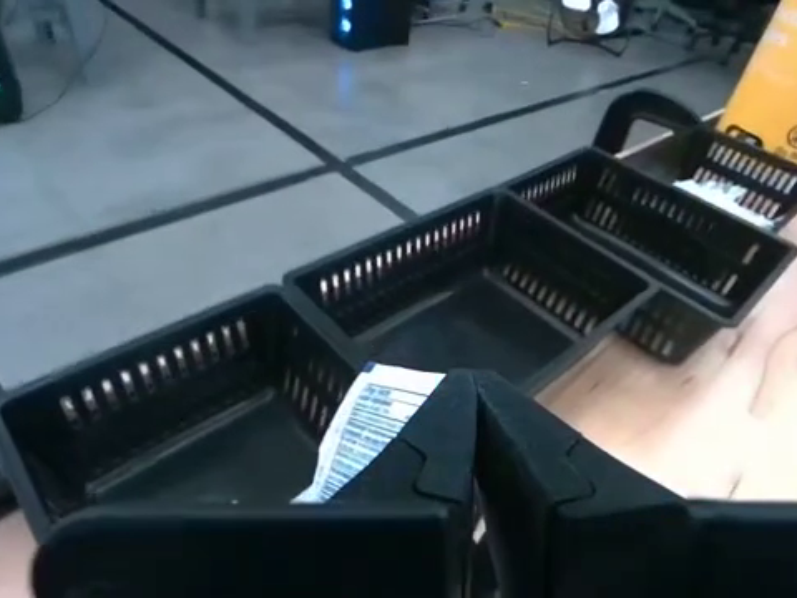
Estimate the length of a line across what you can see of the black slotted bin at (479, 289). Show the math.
Real span ≈ 14.5 cm
Opposite edges: (329, 257), (630, 313)
Span in the image = sqrt((630 - 329)^2 + (313 - 257)^2) = 306 px
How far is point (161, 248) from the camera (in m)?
1.521
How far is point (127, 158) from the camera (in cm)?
186.2
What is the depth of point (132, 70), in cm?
243.8
